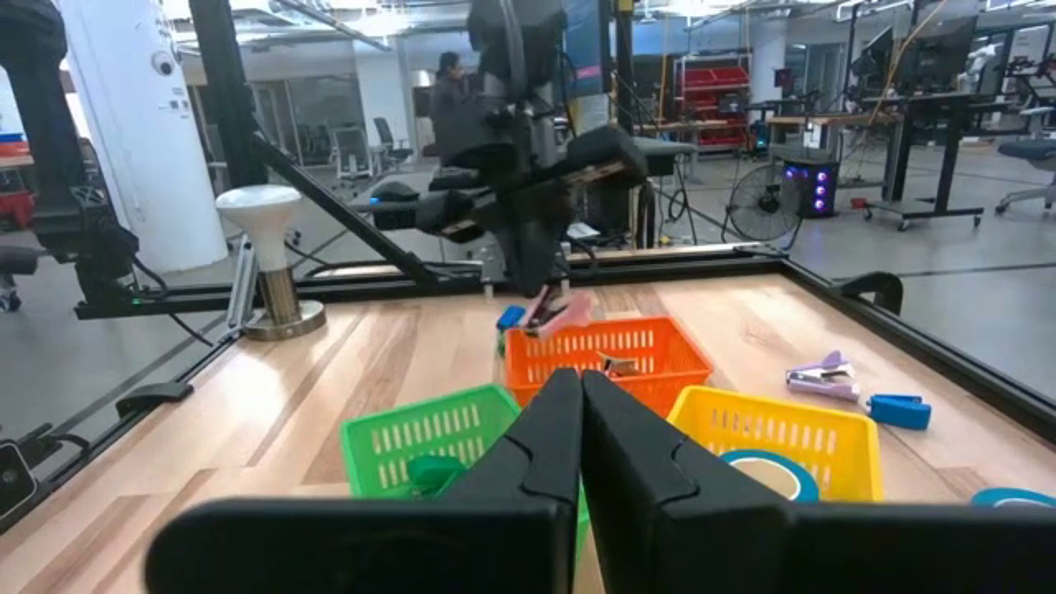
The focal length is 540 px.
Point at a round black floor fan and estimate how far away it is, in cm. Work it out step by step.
Position in the image: (764, 208)
Opposite edges: (730, 200), (800, 209)
Span in the image = sqrt((800 - 730)^2 + (209 - 200)^2) = 71 px
True span ≈ 46.7 cm
Depth = focal length * true span / span in the image = 540 * 46.7 / 71 = 355.2 cm
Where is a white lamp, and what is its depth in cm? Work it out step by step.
Position in the image: (258, 207)
Opposite edges: (256, 188), (286, 336)
Span in the image = sqrt((286 - 256)^2 + (336 - 188)^2) = 151 px
True span ≈ 17.8 cm
Depth = focal length * true span / span in the image = 540 * 17.8 / 151 = 63.7 cm
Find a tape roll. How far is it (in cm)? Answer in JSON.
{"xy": [768, 467], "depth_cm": 33.1}
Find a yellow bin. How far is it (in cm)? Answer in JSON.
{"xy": [822, 438], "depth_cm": 32.9}
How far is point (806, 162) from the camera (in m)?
3.517
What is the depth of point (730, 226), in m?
3.297
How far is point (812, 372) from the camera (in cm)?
46.6
